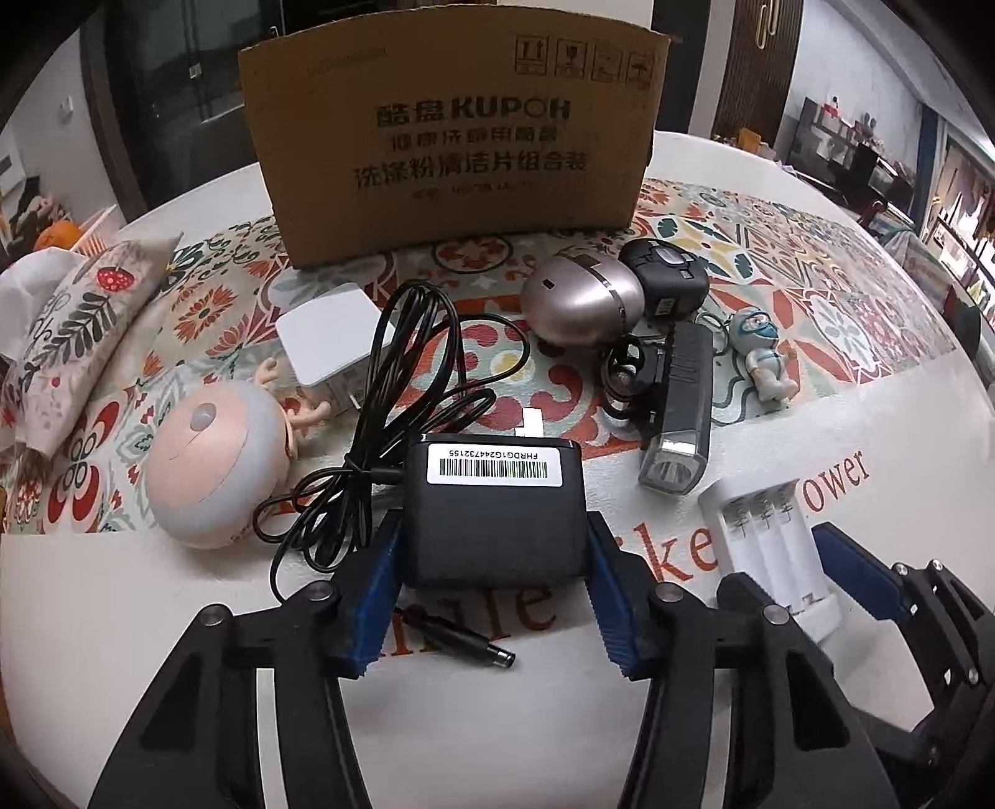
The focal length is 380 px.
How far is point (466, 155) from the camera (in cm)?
16.4
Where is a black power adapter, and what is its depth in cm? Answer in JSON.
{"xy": [495, 509], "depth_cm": 9.6}
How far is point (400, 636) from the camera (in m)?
0.10
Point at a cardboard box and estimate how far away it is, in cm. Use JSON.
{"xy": [447, 122], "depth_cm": 14.5}
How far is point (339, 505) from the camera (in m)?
0.11
